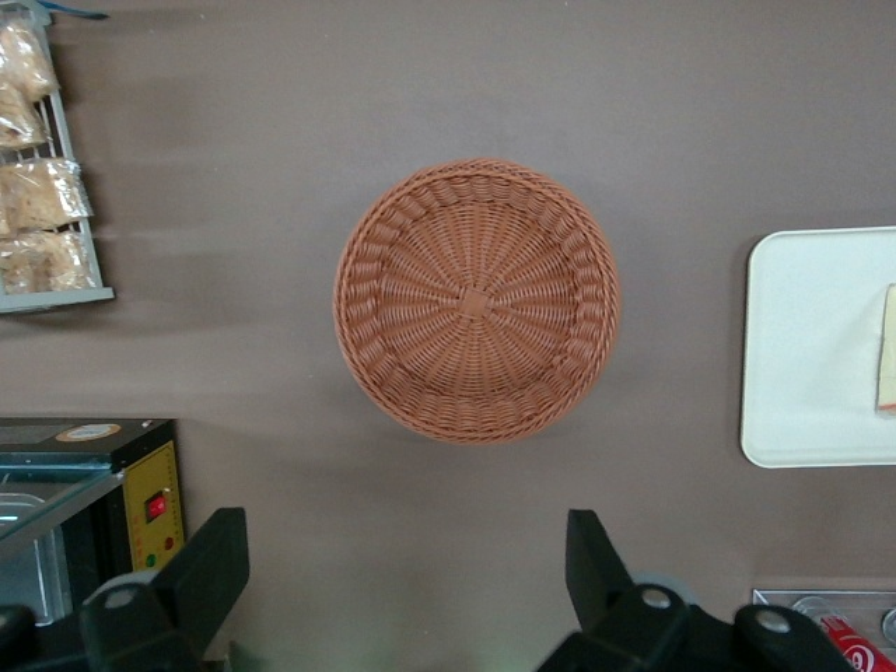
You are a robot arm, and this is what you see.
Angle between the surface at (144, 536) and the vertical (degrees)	2
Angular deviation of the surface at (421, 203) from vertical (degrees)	34
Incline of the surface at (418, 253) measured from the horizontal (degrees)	2
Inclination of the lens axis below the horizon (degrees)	80
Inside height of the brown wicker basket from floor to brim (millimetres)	46
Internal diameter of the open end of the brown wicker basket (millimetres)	273
